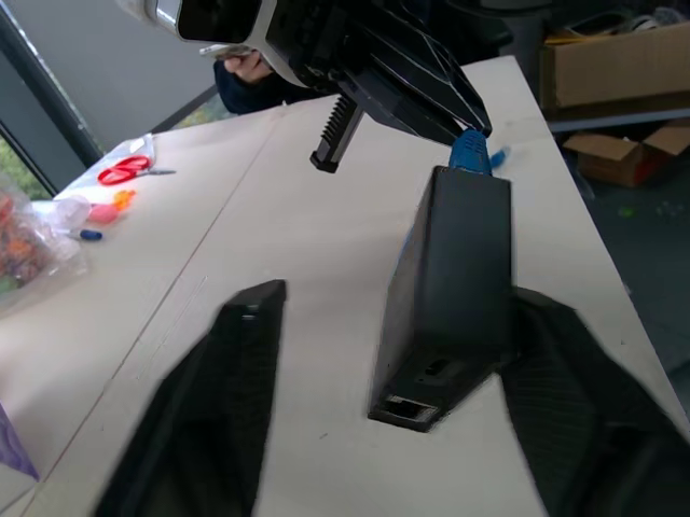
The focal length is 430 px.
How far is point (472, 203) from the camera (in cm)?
9.1
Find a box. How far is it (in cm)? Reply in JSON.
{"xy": [449, 287], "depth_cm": 8.1}
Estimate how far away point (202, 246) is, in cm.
44.3
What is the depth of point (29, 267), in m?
0.452
